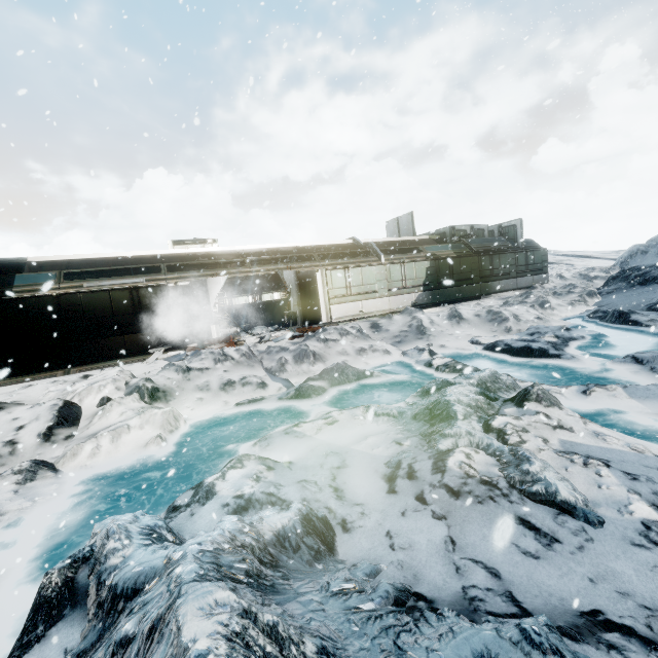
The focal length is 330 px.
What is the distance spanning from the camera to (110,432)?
683cm

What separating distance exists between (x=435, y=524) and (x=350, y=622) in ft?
5.25

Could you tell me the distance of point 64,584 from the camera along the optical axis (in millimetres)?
2855

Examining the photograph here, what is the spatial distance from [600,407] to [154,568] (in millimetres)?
7448

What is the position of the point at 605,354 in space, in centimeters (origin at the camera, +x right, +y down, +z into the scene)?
(827, 75, 985)

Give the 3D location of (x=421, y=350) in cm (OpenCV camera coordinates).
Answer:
(329, 75, 1176)

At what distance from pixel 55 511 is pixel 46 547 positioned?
89 centimetres

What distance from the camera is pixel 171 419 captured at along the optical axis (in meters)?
7.48

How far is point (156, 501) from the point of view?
5.34 metres

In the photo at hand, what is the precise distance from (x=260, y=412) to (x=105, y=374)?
4.97 meters

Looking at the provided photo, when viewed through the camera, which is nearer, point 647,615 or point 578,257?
point 647,615

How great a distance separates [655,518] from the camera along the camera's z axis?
319cm

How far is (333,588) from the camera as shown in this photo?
2.67 metres

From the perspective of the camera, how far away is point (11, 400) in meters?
8.84

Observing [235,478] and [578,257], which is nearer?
[235,478]

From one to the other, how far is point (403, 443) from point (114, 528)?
4007 millimetres

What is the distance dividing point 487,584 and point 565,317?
1707cm

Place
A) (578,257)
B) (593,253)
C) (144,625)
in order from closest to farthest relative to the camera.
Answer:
(144,625)
(578,257)
(593,253)

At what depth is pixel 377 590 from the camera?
8.67 ft

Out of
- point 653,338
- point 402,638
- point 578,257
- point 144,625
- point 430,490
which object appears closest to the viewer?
point 144,625

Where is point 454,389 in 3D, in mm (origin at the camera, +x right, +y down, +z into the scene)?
(2605, 1244, 6805)

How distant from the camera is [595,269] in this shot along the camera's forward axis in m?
30.0

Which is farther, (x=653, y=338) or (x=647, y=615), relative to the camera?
(x=653, y=338)
